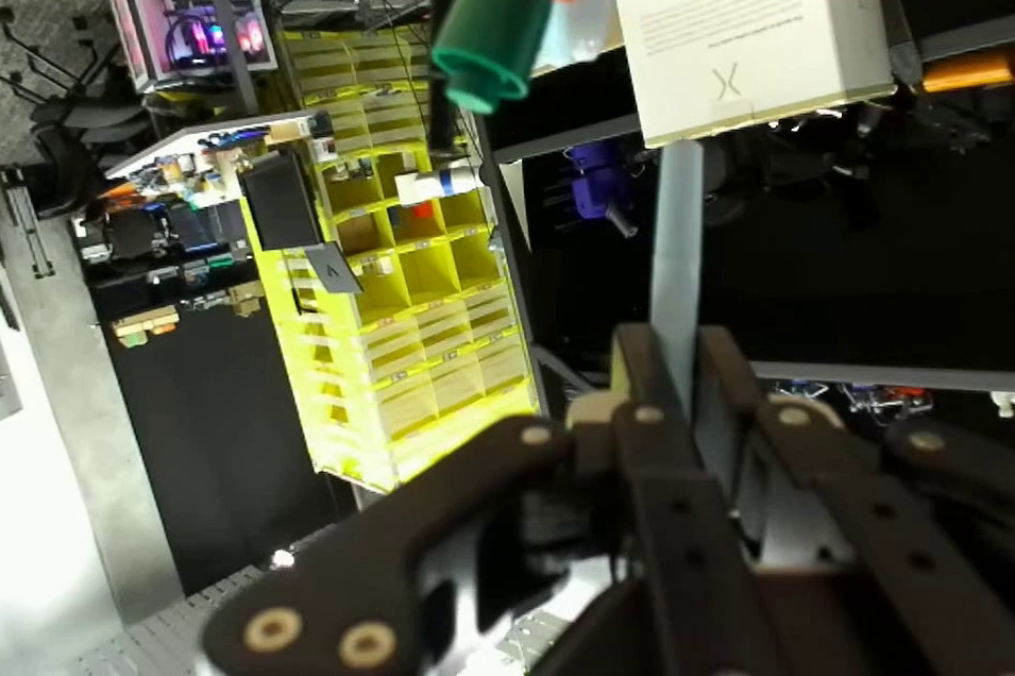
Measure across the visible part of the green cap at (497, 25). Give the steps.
Actual size ≈ 1.7 cm
Endpoints: (448, 12), (541, 38)
Apparent size = sqrt((541 - 448)^2 + (38 - 12)^2) = 97 px
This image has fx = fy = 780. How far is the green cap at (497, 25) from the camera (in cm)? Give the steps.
Distance = focal length * actual size / apparent size = 780 * 1.7 / 97 = 13.7 cm
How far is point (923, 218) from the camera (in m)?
1.142
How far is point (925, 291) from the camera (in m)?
1.181
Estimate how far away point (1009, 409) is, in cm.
94.9
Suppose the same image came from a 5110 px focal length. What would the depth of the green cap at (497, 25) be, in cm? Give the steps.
Distance = focal length * actual size / apparent size = 5110 * 1.7 / 97 = 89.6 cm
